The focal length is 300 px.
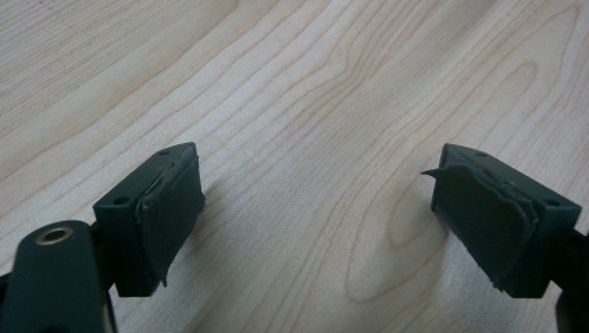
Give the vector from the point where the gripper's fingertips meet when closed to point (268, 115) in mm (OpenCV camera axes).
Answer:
(-20, -22, 5)

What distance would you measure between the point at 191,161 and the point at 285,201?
1.35 inches

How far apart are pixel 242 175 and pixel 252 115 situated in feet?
0.08

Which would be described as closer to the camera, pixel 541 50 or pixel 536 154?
pixel 536 154

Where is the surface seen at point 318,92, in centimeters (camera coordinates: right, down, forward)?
(1.0, -3.0, 12.1)

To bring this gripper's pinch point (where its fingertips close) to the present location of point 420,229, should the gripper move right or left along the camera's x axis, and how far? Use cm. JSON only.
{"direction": "right", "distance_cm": 3.1}

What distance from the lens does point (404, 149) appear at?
0.365 feet

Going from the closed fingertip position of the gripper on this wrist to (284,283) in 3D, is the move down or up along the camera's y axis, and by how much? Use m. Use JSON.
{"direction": "down", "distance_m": 0.034}

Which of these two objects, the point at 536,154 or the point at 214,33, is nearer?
the point at 536,154

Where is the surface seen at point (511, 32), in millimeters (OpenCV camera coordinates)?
(99, -61, 137)

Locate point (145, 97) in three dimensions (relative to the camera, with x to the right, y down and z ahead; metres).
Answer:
(-0.060, -0.028, 0.120)

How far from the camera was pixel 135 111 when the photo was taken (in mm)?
117

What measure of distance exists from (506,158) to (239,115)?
0.331 ft

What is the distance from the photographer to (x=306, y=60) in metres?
0.13

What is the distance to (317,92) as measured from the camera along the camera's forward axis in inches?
4.78

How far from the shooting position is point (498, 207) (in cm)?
6.6

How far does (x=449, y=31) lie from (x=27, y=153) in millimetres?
180

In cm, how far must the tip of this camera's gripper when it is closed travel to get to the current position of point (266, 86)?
4.2

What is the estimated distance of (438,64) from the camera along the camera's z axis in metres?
0.13

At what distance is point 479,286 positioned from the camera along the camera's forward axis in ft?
0.30

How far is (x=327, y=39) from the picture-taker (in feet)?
0.44

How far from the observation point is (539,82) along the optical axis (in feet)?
0.41

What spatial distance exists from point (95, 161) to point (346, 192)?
0.298 ft
